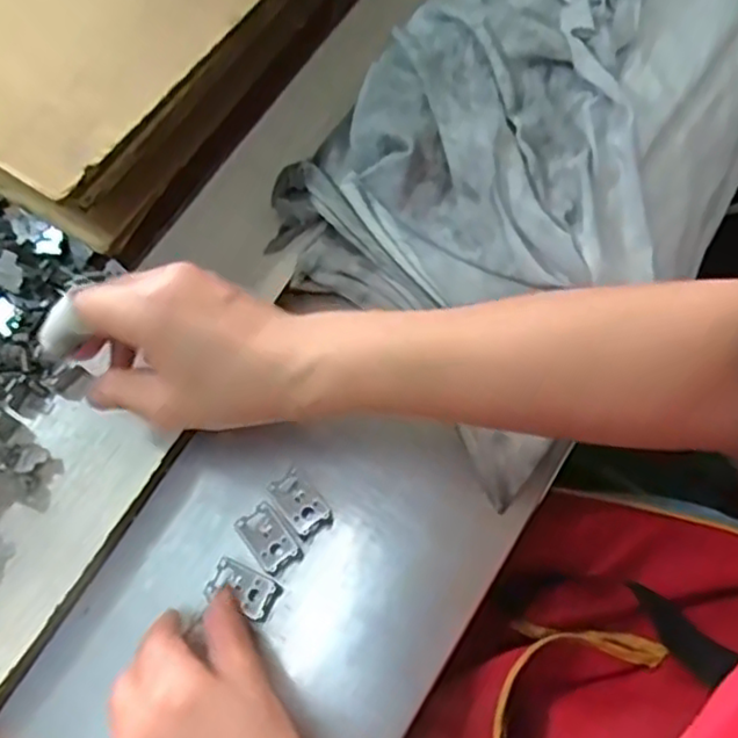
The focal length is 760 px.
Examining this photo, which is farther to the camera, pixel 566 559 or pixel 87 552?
pixel 566 559

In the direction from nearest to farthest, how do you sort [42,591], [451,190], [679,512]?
[42,591], [451,190], [679,512]

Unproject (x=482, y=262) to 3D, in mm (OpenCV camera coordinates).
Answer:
(66, -62, 446)

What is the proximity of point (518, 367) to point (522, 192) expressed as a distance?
0.435ft

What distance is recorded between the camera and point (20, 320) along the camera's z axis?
42.8 centimetres

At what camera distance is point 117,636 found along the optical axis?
0.42m

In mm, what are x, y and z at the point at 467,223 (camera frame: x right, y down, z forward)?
(57, -85, 445)

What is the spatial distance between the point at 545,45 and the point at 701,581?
12.70 inches

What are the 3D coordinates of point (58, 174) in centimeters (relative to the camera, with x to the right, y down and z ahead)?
(-15.2, -9.5, 37.3)

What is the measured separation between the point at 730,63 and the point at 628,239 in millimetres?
137

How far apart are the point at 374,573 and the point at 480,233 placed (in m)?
0.21

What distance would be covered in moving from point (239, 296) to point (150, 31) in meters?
0.17

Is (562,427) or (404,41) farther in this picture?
(404,41)

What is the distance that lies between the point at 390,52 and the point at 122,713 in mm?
388

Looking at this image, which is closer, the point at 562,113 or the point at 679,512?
the point at 562,113

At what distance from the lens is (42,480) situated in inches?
16.28

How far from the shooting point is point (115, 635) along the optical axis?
422mm

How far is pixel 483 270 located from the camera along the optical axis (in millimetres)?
447

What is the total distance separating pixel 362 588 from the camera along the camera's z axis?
17.09 inches

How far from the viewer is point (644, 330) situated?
0.34 m

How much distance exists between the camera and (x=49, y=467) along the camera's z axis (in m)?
0.41

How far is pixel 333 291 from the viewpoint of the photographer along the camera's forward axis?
1.565 ft

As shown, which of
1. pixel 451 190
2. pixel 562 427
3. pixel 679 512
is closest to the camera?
pixel 562 427
